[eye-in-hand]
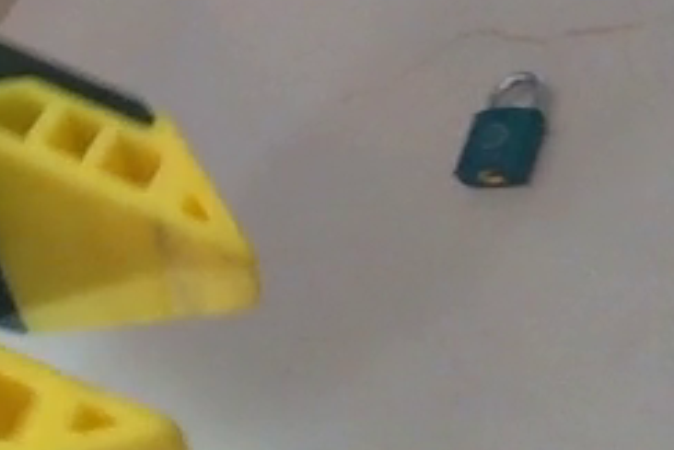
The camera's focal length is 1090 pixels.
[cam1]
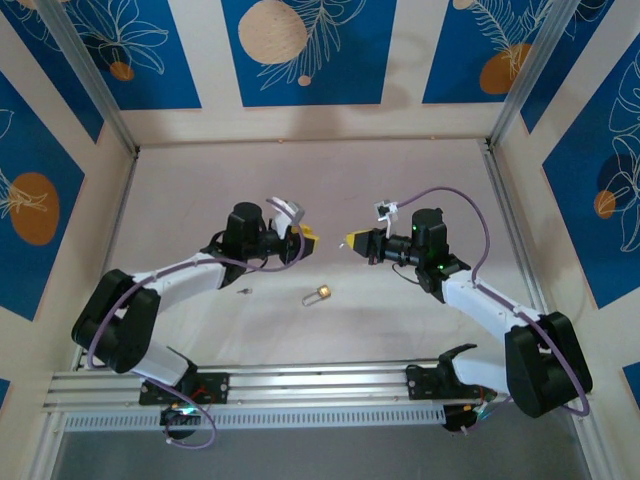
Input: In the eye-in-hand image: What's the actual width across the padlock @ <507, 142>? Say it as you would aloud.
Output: twenty-five millimetres
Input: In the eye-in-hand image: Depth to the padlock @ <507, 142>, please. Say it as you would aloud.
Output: three hundred forty-five millimetres
